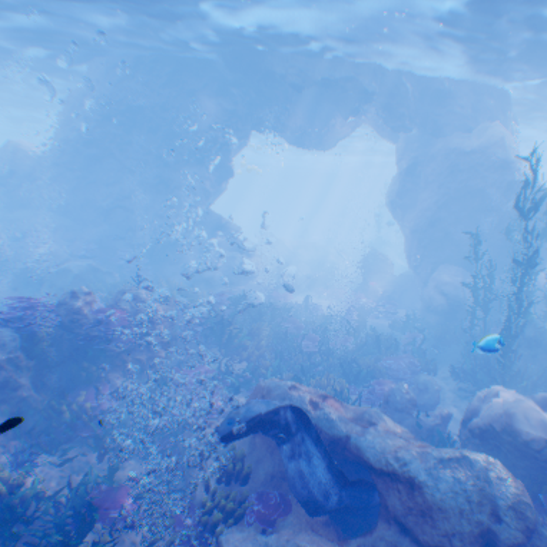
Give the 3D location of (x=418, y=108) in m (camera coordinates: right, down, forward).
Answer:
(7.67, -8.51, 23.93)

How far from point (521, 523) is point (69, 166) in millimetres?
26067

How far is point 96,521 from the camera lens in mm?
8362

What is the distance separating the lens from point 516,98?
26106mm

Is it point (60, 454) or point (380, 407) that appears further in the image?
point (380, 407)

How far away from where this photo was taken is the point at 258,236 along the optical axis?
4250 cm

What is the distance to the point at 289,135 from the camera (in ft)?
90.0

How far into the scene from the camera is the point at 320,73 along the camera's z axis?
21.8m

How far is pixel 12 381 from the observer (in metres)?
10.1

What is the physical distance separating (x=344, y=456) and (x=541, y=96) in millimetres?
25692

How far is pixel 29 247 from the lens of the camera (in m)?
25.0

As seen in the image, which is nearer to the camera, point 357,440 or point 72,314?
point 357,440

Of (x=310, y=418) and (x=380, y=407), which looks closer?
(x=310, y=418)

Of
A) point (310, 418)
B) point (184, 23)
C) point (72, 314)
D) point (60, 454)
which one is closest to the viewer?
point (310, 418)

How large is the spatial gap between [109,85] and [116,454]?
19.9 meters

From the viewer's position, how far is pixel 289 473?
25.8 ft

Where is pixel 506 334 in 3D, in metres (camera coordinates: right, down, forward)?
(7.24, 1.91, 13.42)

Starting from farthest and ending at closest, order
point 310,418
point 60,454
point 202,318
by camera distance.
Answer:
point 202,318
point 60,454
point 310,418

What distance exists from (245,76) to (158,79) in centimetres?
443

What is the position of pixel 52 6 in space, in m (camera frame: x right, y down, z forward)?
(-8.19, -9.96, 19.16)

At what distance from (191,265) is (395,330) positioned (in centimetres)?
1163

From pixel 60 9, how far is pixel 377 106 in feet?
46.7

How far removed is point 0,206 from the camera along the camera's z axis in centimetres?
2835
